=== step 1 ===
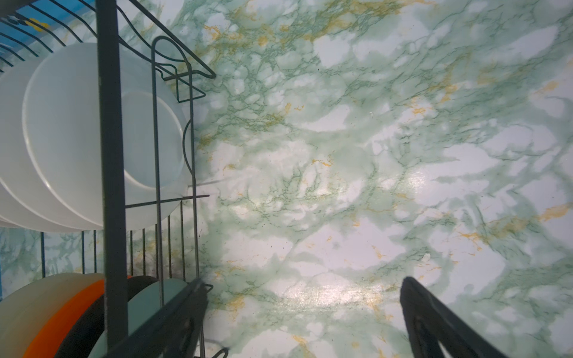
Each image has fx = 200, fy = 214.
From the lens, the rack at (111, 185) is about 13.0 centimeters away.
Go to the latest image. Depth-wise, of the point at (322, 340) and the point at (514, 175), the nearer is the point at (514, 175).
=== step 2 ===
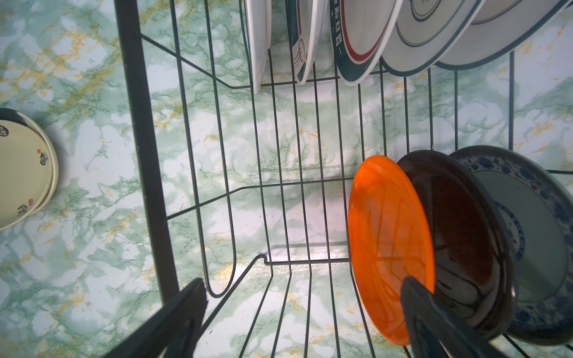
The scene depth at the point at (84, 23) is 28.2 centimeters.
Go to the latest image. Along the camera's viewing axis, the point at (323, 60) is 25.8 centimeters out.
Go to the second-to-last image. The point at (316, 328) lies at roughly 25.4 centimeters from the camera.
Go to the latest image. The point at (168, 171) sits 28.9 centimeters from the camera.
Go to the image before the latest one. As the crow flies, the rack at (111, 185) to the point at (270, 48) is 24.7 centimeters.
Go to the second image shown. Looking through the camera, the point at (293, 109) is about 26.7 centimeters away.
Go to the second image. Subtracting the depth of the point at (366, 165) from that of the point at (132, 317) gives 11.3 centimeters.
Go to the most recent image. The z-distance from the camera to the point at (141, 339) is 6.6 centimeters.
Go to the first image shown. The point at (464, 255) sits 21.9 centimeters from the camera.
